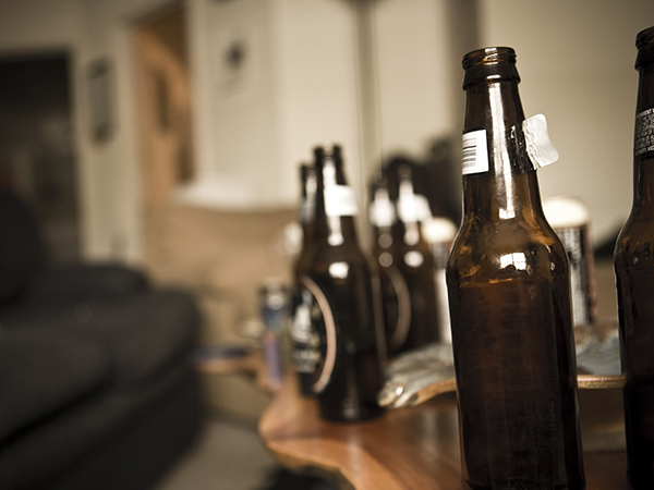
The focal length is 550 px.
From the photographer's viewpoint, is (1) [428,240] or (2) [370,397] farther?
(1) [428,240]

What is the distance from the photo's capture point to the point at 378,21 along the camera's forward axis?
2842 millimetres

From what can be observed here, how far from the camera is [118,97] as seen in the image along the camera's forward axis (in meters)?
3.98

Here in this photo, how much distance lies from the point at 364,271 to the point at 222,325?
173cm

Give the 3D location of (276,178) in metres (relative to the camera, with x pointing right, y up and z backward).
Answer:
(-0.28, 0.37, -3.01)

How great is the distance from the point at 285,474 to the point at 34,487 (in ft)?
2.70

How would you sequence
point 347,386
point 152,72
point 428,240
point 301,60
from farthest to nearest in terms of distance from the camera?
point 152,72 > point 301,60 > point 428,240 > point 347,386

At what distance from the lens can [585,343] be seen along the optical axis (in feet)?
1.80

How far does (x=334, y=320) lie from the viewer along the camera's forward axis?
61 cm

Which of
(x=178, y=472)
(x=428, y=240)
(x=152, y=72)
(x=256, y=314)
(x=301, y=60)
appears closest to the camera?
(x=428, y=240)

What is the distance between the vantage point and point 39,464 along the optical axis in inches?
40.7

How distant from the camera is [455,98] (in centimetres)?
237

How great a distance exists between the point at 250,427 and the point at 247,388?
0.18 metres

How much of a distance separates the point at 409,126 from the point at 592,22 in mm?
1762

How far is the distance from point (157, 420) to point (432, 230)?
1.24m

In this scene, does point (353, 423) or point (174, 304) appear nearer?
point (353, 423)

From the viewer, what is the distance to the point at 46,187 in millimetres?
4448

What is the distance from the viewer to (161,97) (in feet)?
12.7

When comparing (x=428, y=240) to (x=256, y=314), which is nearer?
(x=428, y=240)

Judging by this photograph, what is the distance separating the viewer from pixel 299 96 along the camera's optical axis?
2.91 m

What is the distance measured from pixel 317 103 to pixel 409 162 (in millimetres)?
748

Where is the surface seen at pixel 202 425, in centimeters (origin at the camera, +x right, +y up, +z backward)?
(-50, -73, -219)

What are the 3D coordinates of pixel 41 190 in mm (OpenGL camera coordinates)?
(-2349, 454, -4440)
